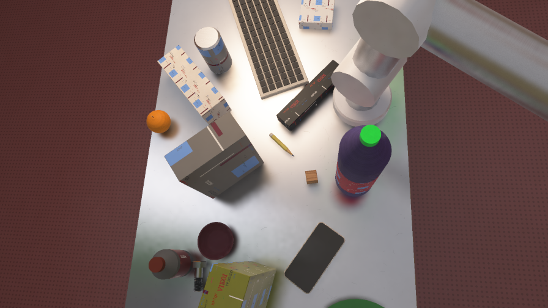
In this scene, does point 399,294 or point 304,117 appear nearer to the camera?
point 399,294

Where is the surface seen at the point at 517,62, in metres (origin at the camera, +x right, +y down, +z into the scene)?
(0.305, -0.114, 0.435)

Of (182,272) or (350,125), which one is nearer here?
(182,272)

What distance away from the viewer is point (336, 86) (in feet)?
2.438

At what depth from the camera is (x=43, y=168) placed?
1811 mm

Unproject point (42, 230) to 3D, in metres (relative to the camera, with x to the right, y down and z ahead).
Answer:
(-1.140, 0.378, 1.715)

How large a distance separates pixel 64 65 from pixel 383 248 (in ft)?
6.586

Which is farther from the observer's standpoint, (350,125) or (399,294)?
(350,125)

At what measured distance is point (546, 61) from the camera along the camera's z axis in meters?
0.427

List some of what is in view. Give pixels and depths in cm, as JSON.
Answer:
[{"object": "bowl", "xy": [215, 241], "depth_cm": 81.8}, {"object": "can", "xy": [213, 49], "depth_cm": 83.9}, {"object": "box", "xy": [214, 157], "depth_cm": 66.1}, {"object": "bottle", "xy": [361, 159], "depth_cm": 56.2}]

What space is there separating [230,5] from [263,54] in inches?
7.54

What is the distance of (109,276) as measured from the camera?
5.264 feet

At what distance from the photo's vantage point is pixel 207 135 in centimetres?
67.1

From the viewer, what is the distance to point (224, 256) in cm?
78.2

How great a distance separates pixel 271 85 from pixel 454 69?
3.826 ft

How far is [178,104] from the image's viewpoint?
93.8 centimetres

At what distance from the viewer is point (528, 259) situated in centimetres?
138.8

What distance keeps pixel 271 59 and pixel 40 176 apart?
1537 millimetres
